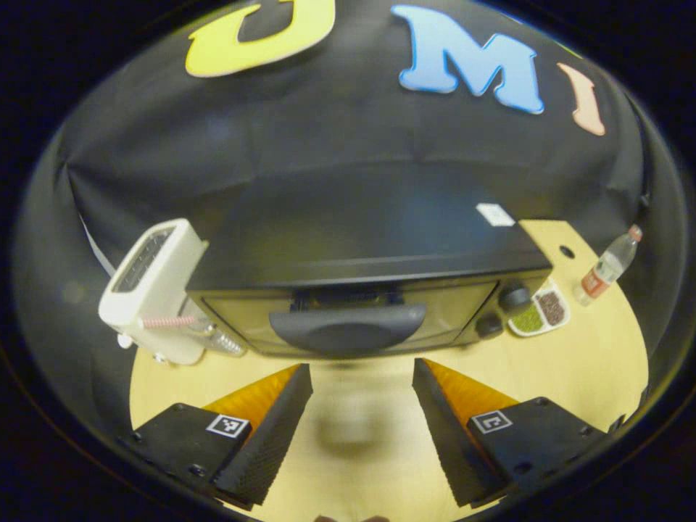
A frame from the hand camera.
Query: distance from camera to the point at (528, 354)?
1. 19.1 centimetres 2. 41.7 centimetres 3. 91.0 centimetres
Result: 1
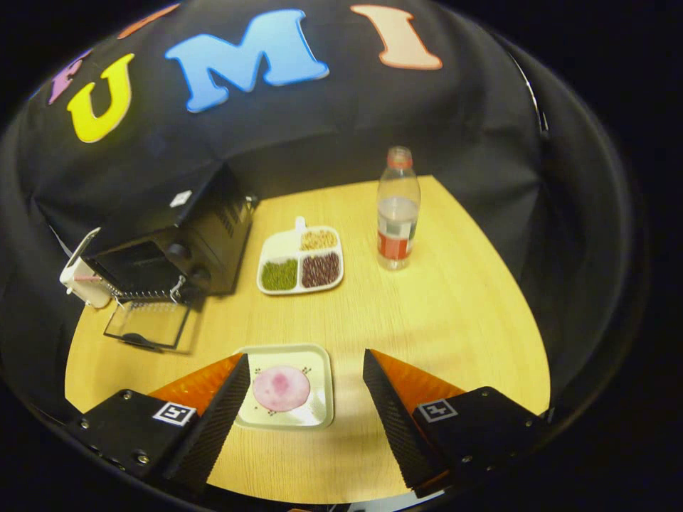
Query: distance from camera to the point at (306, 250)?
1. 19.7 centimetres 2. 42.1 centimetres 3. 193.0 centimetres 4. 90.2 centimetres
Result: 2
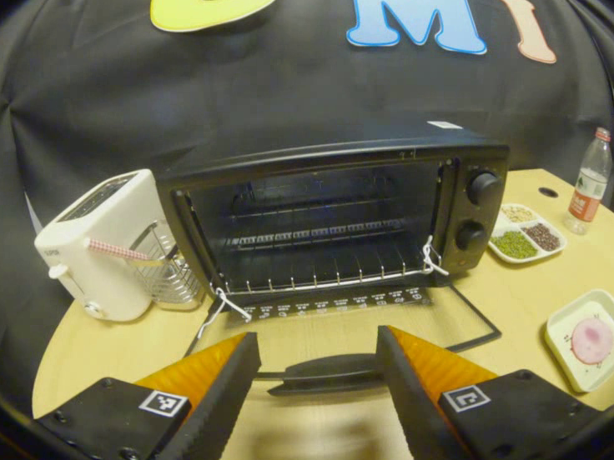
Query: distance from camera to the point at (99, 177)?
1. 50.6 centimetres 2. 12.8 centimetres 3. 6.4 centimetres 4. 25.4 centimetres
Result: 1
